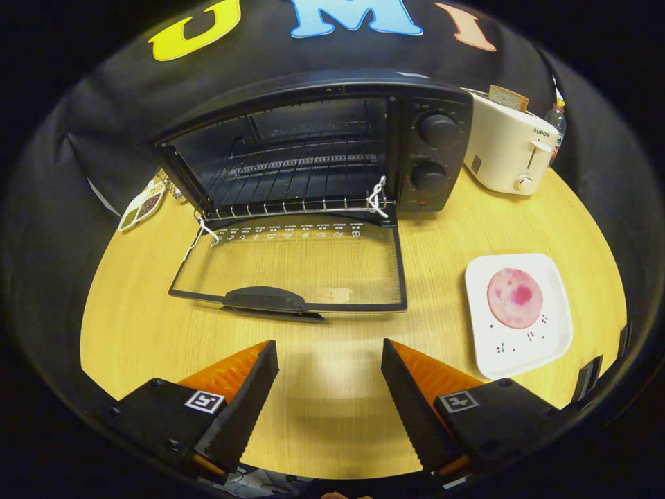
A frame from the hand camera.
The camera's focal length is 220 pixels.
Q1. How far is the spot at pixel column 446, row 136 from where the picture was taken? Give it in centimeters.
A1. approx. 14.9 cm

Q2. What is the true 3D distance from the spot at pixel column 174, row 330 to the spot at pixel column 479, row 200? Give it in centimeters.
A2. approx. 48.3 cm

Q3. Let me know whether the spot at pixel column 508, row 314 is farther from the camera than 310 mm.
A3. nope

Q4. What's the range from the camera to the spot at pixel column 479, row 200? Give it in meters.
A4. approx. 0.292 m

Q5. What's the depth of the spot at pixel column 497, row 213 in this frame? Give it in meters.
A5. approx. 0.273 m

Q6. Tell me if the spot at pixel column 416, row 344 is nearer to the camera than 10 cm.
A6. nope

